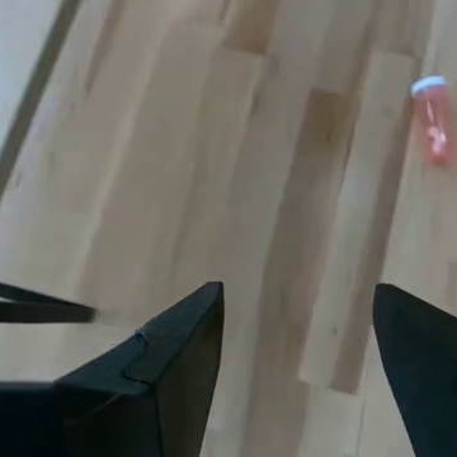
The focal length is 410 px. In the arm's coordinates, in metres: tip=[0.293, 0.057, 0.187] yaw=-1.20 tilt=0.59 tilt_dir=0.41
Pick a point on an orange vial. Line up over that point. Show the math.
Orange vial: at (432, 95)
Going straight down, the gripper lands at: (291, 322)
Gap right in the image ~ 0.111 m
Gap up in the image ~ 0.170 m
Image right, in the arm's axes = (cos(yaw), sin(yaw)) = (cos(-1.20), sin(-1.20)) = (0.362, -0.932)
Image up, in the arm's axes = (-sin(yaw), cos(yaw)) = (0.932, 0.362)
Move = gap right * image right + gap up * image up = 0.111 * (0.362, -0.932) + 0.170 * (0.932, 0.362) = (0.199, -0.042) m
Target = tip + move = (0.293, 0.057) + (0.199, -0.042) = (0.492, 0.015) m
Distance to move = sqrt(0.199**2 + (-0.042)**2) = 0.203 m
Lined up before the move (within 0.02 m)? 0.203 >= 0.02, so no
